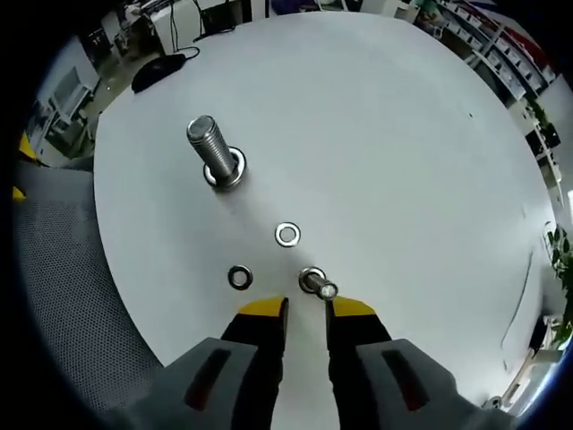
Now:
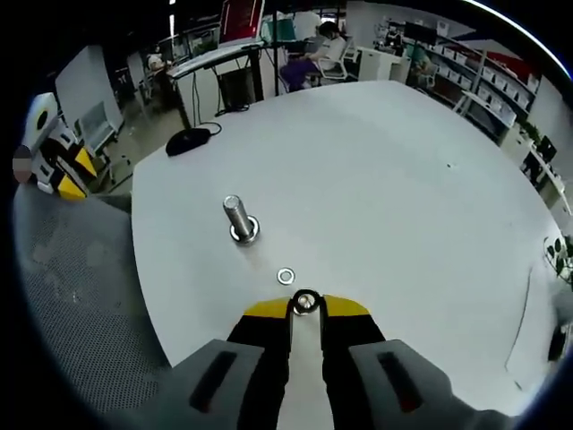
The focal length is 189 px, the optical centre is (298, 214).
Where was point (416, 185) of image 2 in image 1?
[439, 127]
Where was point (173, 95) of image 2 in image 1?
[151, 39]
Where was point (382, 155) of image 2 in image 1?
[400, 85]
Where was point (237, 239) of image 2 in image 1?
[215, 183]
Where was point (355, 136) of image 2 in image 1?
[367, 60]
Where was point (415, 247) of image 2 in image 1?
[441, 201]
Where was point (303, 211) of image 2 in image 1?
[306, 140]
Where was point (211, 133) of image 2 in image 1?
[187, 58]
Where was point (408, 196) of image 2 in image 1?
[432, 137]
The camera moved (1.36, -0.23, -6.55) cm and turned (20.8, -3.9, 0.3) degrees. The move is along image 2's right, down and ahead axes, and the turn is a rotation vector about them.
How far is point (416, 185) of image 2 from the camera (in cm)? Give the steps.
Match in image 1: (439, 127)
Lens distortion: too large to triangulate
Estimated depth ≈ 27.8 cm
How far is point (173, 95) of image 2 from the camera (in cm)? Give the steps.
Match in image 1: (151, 39)
Lens distortion: too large to triangulate
Estimated depth ≈ 253.4 cm
